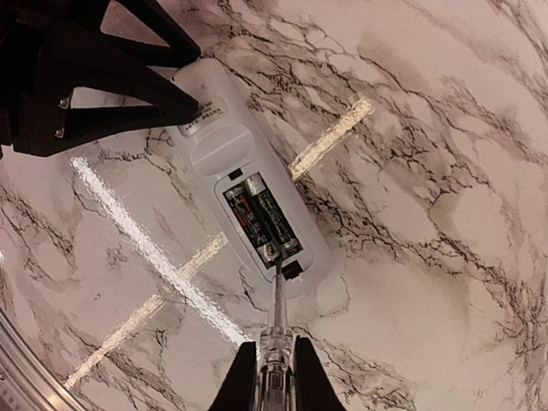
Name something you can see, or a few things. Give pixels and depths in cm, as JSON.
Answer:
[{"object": "thin pale grey stick", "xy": [276, 300], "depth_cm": 11.7}]

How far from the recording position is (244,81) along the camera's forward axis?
6.38 inches

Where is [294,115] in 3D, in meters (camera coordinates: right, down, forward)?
(0.016, -0.050, 0.163)

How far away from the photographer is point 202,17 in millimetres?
160

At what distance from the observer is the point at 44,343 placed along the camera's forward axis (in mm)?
178

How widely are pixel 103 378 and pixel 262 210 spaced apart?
186 millimetres

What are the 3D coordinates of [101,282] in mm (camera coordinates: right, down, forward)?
(-112, 54, 172)

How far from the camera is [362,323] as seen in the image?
17.0 centimetres

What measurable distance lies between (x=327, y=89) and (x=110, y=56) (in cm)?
11.8

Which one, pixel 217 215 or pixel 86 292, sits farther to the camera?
pixel 86 292

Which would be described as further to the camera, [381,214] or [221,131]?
[381,214]

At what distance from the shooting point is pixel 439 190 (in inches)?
6.42

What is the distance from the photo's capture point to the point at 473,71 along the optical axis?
0.16 m

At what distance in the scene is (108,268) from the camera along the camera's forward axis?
171 mm

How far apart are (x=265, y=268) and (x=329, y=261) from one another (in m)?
0.03

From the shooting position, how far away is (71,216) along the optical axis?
0.557 feet

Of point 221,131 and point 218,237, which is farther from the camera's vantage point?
point 218,237

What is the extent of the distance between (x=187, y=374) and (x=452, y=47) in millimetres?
290
